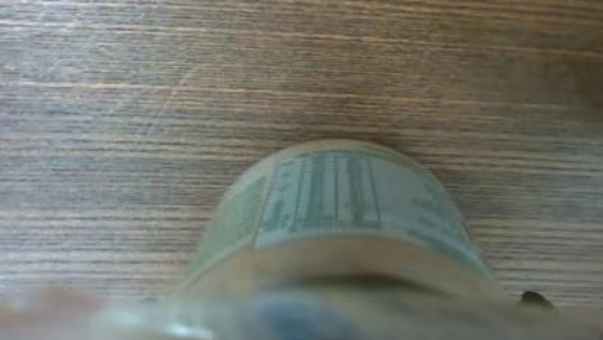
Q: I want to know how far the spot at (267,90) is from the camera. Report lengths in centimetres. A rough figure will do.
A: Roughly 13 centimetres.
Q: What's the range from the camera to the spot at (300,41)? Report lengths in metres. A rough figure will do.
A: About 0.12 metres from the camera.
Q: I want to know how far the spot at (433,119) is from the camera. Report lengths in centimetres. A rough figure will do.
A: 12 centimetres or so.
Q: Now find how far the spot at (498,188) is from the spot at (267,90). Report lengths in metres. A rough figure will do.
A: Roughly 0.07 metres in a straight line.
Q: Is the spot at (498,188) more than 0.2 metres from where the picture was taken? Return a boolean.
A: False
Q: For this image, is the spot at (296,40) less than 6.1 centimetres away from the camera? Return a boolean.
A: False
